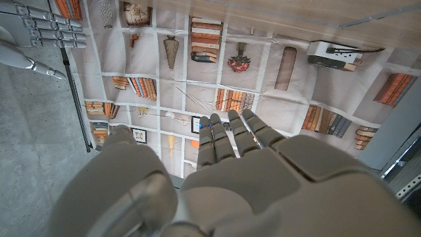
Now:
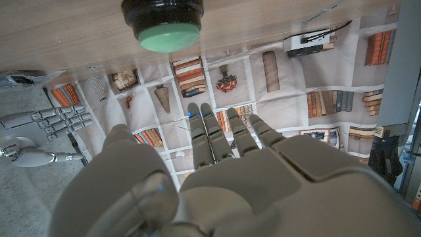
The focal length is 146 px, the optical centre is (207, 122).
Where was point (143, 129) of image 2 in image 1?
[140, 75]
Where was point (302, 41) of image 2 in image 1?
[328, 50]
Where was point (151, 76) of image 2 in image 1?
[165, 23]
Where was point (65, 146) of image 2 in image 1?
[55, 60]
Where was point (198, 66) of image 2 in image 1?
[217, 33]
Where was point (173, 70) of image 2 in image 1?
[190, 26]
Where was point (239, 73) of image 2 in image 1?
[255, 57]
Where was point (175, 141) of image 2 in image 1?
[169, 100]
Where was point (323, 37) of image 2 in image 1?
[349, 55]
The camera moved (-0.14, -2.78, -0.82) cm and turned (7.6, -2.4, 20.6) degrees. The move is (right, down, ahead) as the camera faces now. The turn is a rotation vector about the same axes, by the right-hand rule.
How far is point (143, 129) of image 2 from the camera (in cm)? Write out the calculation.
Same point in image 1: (140, 75)
Lens distortion: small
Without the rotation = (140, 75) rotated by (-7.6, 2.4, -20.6) degrees = (140, 120)
Parallax in y = 120 - 129 = -9 px, too small to triangulate
Estimated depth ~ 82.4 cm
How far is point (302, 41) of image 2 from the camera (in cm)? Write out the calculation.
Same point in image 1: (328, 50)
Lens distortion: small, but non-square pixels can throw off triangulation
Estimated depth ~ 55.3 cm
